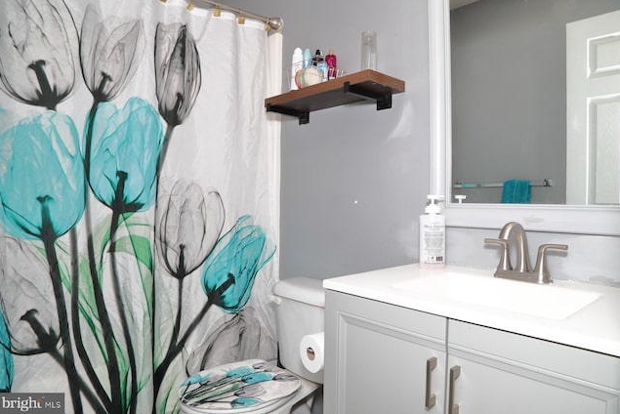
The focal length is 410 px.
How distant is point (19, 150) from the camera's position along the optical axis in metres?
1.34

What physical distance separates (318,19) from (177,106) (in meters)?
0.71

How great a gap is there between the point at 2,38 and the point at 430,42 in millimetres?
1395

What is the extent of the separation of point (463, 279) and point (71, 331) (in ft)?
4.36

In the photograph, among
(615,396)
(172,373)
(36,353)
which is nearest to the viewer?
(615,396)

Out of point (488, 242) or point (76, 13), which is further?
point (76, 13)

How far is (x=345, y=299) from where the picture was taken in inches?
41.1

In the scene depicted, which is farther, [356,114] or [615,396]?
[356,114]

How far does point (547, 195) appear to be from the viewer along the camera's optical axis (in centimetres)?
114

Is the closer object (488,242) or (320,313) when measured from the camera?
(488,242)

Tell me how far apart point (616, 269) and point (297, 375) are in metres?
1.10

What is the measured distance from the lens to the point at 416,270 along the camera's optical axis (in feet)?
4.08

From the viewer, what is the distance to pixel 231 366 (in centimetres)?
157

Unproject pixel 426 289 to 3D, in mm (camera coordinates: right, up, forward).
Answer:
(330, -234, 1156)

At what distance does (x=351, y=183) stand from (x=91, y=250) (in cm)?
99

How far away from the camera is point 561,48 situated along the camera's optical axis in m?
1.13

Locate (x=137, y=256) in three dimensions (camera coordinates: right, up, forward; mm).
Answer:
(-652, -186, 1536)

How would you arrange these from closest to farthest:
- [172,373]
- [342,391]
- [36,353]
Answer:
[342,391], [36,353], [172,373]

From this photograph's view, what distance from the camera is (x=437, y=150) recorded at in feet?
4.36

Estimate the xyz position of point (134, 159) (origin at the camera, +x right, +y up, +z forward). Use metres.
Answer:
(-0.66, 0.18, 1.52)

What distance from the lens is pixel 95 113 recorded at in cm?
146

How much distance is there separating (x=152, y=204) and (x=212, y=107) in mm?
476

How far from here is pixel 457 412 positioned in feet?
2.69
